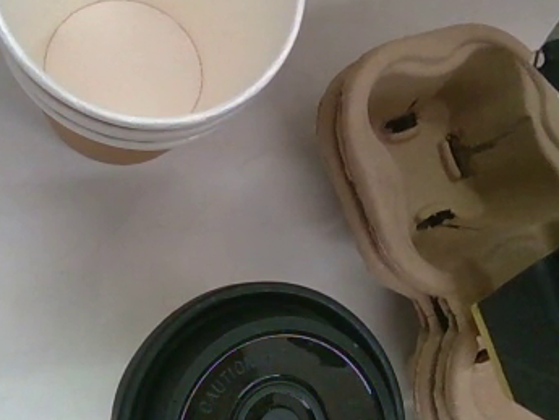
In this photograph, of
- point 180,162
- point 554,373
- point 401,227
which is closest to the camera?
point 554,373

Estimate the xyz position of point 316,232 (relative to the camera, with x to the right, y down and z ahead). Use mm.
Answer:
(17, 10, 300)

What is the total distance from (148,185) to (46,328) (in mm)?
72

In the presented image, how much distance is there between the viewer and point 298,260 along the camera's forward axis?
0.29 metres

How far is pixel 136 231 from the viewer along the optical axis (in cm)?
27.4

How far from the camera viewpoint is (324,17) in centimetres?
31.7

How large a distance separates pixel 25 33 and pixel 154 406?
12.4 cm

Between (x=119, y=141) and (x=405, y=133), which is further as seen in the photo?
(x=405, y=133)

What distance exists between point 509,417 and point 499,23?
0.21 m

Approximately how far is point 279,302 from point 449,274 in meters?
0.08

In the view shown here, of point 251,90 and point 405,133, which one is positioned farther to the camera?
point 405,133

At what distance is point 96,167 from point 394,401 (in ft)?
0.51

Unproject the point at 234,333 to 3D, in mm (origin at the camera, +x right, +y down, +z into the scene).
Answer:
(-13, 34, 177)

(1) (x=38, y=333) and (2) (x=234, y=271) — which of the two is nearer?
(1) (x=38, y=333)

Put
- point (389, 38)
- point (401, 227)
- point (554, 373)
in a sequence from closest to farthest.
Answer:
point (554, 373)
point (401, 227)
point (389, 38)

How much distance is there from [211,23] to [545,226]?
0.16 m

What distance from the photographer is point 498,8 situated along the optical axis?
35.3cm

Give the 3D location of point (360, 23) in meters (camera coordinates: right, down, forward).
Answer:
(0.041, -0.095, 0.323)

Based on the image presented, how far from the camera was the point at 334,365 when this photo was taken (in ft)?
0.60

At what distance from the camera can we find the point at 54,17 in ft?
0.77

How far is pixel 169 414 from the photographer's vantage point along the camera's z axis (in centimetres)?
16.9

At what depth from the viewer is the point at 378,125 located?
0.931 feet

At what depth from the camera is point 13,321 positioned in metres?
0.25
